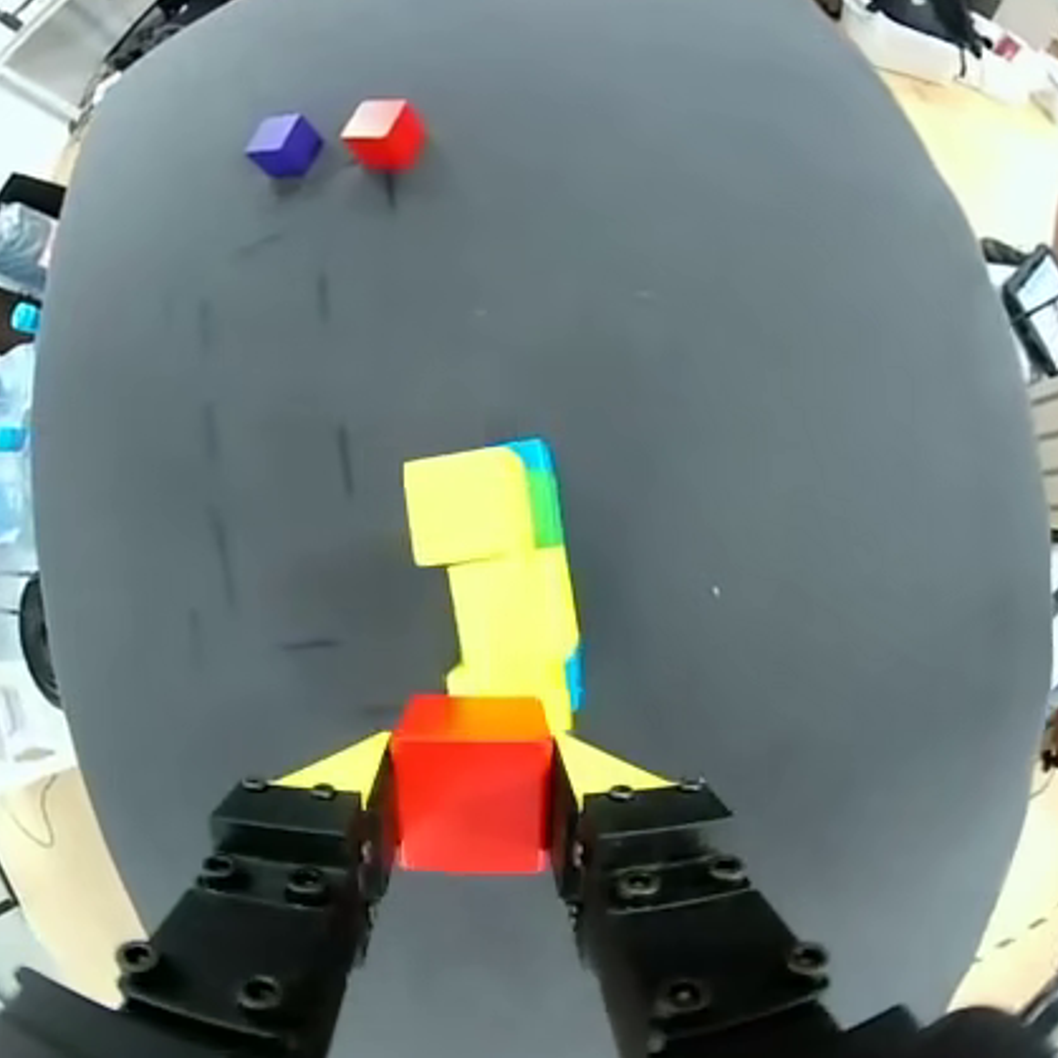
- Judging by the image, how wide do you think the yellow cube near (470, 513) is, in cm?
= 3.5
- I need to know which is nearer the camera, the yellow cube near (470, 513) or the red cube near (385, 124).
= yellow cube
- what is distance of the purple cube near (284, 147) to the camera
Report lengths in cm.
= 23.3
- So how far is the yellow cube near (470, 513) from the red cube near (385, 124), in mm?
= 225
